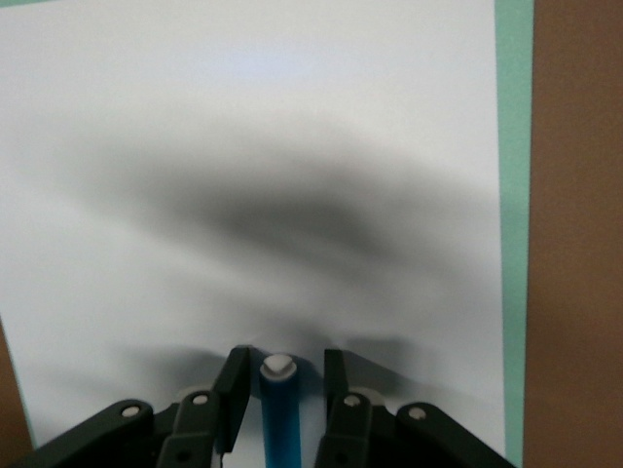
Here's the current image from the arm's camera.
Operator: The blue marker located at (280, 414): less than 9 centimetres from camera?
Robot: No
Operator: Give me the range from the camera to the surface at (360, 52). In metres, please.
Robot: 0.138 metres
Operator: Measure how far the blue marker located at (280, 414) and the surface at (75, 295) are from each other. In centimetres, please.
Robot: 10.0 centimetres
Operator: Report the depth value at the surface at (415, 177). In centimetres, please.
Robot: 14.5 centimetres
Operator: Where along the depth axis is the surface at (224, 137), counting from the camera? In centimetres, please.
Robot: 14.5 centimetres
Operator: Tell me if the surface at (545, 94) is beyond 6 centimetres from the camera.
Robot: Yes
